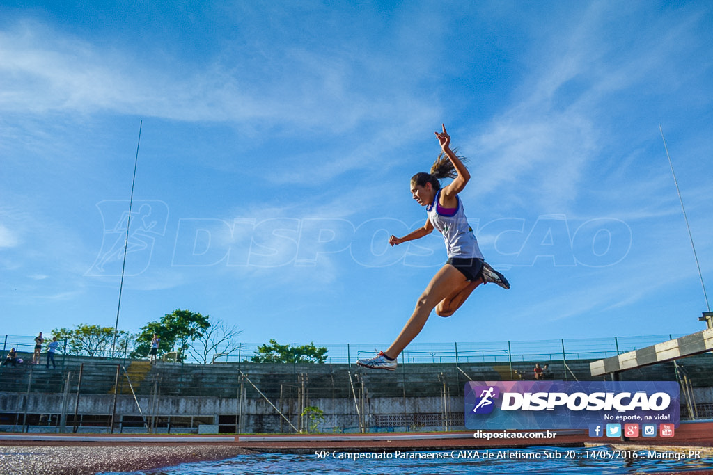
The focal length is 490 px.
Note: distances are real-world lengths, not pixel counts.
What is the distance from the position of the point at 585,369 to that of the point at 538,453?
23843mm

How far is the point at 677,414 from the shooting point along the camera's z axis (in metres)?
19.2

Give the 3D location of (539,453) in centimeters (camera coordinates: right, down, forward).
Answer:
(249, 293, 665)

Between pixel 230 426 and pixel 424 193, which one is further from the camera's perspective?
pixel 230 426

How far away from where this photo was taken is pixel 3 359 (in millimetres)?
24234

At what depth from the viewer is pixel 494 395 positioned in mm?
23672

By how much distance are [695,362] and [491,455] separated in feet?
91.6

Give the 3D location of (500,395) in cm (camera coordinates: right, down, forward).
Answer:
(685, 750, 2325)

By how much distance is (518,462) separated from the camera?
5.34 meters

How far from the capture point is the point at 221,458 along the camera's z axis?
570cm

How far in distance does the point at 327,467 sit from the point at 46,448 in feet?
10.7

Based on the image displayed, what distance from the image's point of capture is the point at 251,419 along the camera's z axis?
79.8 ft

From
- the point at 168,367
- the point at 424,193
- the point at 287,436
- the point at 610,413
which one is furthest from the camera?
the point at 168,367

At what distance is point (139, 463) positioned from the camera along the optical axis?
4.54m

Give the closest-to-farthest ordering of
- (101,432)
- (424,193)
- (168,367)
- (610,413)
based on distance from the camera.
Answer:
(424,193) < (610,413) < (101,432) < (168,367)

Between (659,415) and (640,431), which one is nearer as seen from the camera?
(640,431)

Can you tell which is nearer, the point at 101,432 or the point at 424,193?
the point at 424,193

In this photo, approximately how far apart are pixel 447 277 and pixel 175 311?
48.9 meters

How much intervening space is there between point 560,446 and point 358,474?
196 inches

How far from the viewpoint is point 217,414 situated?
79.4 feet

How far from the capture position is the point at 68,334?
150ft

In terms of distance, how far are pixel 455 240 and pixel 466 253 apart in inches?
5.5

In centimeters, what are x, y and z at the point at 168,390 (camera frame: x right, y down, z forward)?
(-956, 781, 2498)
